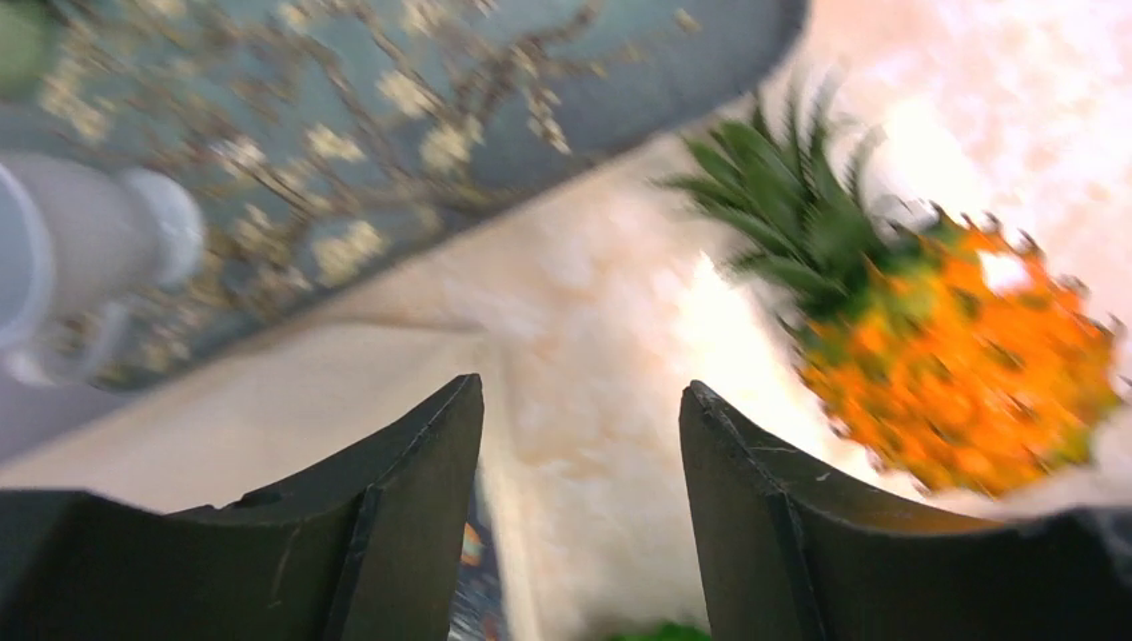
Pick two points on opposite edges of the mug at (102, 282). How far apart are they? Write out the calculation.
Real size ≈ 9.4 cm
Endpoints: (102, 172), (102, 365)
Apparent size = 365 − 172 = 193 px
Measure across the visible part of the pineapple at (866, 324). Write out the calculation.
Real size ≈ 8.9 cm
Endpoints: (810, 389), (962, 216)
Apparent size = √((962 − 810)² + (389 − 216)²) = 230 px
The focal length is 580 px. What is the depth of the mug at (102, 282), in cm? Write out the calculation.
Distance from the camera = focal length × real size ÷ apparent size = 580 × 9.4 ÷ 193 = 28.2 cm
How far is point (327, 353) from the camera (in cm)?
28.2
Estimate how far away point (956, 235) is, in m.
0.214
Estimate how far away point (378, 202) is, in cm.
30.5
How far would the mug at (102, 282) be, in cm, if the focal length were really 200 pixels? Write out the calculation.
Distance from the camera = focal length × real size ÷ apparent size = 200 × 9.4 ÷ 193 = 9.7 cm
